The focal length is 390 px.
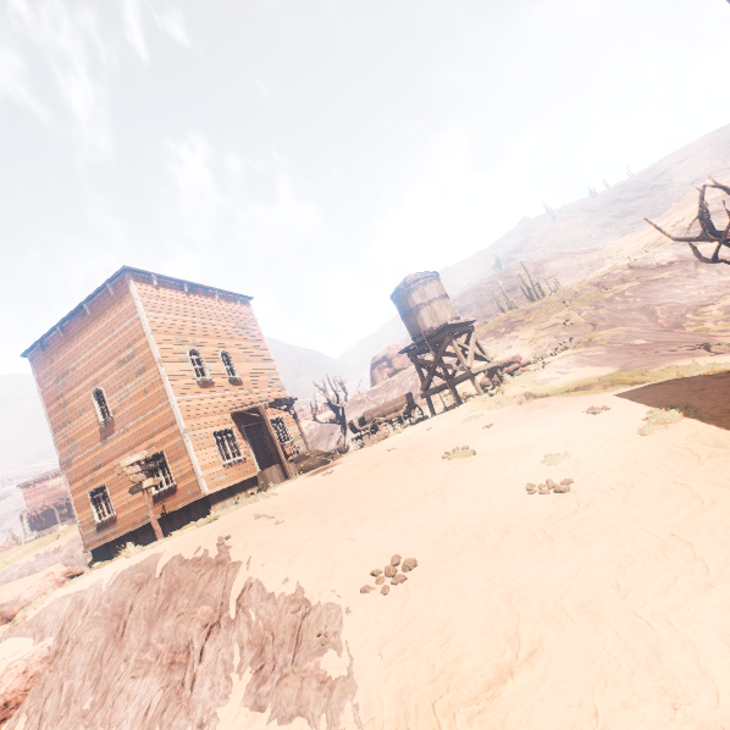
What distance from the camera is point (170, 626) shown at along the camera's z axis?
687 centimetres

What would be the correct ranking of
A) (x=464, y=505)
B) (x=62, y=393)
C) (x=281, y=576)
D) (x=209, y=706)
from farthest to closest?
(x=62, y=393) > (x=464, y=505) > (x=281, y=576) > (x=209, y=706)

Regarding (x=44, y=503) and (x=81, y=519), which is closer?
(x=81, y=519)

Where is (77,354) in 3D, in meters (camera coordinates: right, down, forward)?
(-13.42, -0.47, 18.13)

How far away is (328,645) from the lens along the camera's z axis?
4756 mm

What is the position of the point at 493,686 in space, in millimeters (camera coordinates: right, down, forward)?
(1111, 2783, 3371)

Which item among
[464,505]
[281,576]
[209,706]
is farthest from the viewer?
[464,505]

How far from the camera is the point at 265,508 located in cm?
956

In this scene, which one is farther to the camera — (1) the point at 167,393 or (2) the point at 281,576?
(1) the point at 167,393

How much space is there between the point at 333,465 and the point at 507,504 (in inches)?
373

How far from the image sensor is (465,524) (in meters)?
6.30

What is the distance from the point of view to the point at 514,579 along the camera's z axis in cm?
459

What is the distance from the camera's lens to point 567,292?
35.4m

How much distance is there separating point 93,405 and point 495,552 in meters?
18.8

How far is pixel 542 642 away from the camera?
360cm

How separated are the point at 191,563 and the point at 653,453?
8.87 meters

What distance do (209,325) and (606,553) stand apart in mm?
19289

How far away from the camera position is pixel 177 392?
53.2ft

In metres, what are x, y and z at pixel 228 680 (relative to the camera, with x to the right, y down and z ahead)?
(-1.88, 4.35, 5.35)

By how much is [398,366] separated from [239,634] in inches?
1780

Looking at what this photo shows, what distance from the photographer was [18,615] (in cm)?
1119

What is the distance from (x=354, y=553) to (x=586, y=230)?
8575 cm

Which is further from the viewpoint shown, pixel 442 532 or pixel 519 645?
pixel 442 532
